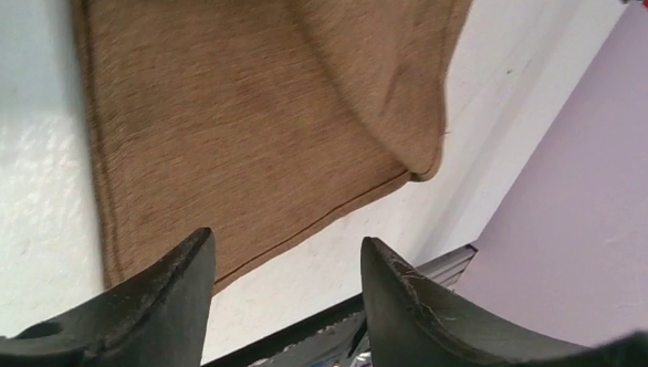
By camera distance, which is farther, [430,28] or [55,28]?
[430,28]

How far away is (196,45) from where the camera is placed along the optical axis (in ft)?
0.529

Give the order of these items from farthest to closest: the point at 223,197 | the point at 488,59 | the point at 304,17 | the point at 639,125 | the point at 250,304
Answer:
1. the point at 639,125
2. the point at 488,59
3. the point at 250,304
4. the point at 223,197
5. the point at 304,17

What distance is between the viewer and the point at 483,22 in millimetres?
350

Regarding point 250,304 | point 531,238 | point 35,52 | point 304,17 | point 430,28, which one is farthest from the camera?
point 531,238

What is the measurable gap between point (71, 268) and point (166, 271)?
9.3 centimetres

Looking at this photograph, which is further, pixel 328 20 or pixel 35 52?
pixel 328 20

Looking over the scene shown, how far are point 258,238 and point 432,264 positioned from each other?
1.541 feet

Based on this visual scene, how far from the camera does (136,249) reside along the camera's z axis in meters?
0.192

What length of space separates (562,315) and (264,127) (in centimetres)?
77.7

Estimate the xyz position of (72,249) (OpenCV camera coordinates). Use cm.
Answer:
(-9.4, 2.5, 17.0)

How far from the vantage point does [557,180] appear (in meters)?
0.810

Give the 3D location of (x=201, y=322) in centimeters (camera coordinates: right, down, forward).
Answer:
(-3.2, 3.6, 12.1)

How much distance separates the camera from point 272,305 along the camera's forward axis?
33.7cm

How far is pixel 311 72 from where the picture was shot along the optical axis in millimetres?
217

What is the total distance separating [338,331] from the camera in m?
0.488

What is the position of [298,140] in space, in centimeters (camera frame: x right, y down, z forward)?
(-1.4, -2.1, 23.9)

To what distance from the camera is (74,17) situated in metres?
0.127

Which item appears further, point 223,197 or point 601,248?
point 601,248

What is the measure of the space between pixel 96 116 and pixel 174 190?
0.172 feet

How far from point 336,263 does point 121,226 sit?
0.233 m

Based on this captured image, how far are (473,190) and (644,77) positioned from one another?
1.167 ft

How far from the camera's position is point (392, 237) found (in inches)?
18.11
